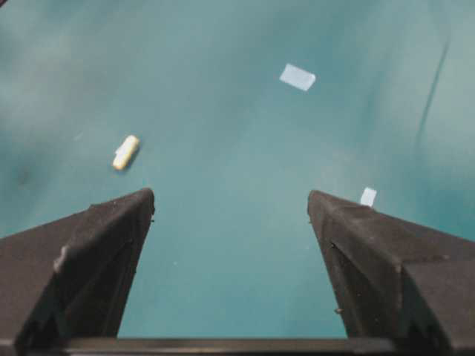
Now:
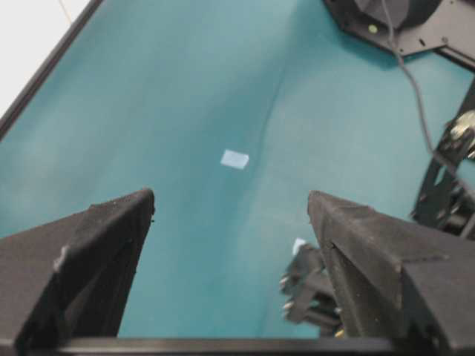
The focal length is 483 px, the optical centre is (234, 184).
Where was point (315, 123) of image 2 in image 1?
[401, 47]
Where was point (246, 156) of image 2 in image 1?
[312, 76]
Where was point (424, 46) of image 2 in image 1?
out of view
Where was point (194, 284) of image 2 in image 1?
[233, 228]
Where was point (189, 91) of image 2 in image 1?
out of view
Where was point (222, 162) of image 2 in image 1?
[281, 78]
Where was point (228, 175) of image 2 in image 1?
[289, 96]
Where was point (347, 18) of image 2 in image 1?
out of view
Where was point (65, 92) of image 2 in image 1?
out of view
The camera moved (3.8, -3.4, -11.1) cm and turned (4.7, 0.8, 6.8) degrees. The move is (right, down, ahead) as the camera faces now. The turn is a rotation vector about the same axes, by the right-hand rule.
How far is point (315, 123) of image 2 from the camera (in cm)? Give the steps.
In image 1: (401, 47)
Lens distortion: small
Corrected for the turn = (401, 47) rotated by (-4.7, -0.8, -6.8) degrees = (375, 72)
Shift in x = 375 - 315 = 60 px
Pixels from centre = 375 - 234 = 141 px
Depth = (focal length * move right - pixels from centre * move ahead) / shift = (483 * 3.8 - 141 * (-11.1)) / 60 = (1835.4 - (-1565.1)) / 60 = 3400.5 / 60 = 56.7 cm
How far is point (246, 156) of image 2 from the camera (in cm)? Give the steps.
In image 1: (312, 76)
Lens distortion: small
Corrected for the turn = (312, 76) rotated by (-4.7, -0.8, -6.8) degrees = (293, 109)
Shift in x = 293 - 246 = 47 px
Pixels from centre = 293 - 234 = 59 px
Depth = (focal length * move right - pixels from centre * move ahead) / shift = (483 * 3.8 - 59 * (-11.1)) / 47 = (1835.4 - (-654.9)) / 47 = 2490.3 / 47 = 53.0 cm
